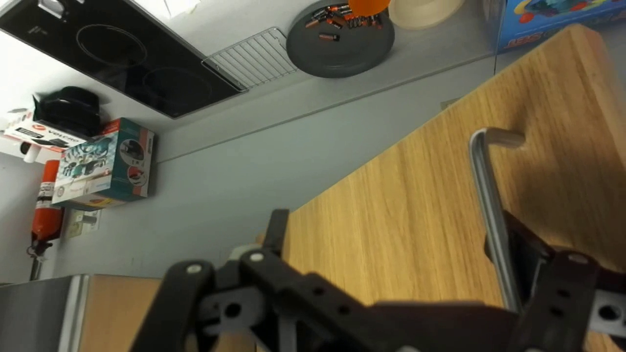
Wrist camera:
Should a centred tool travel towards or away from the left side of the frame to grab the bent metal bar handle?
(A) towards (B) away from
B

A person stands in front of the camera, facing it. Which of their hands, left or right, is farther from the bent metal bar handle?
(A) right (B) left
A

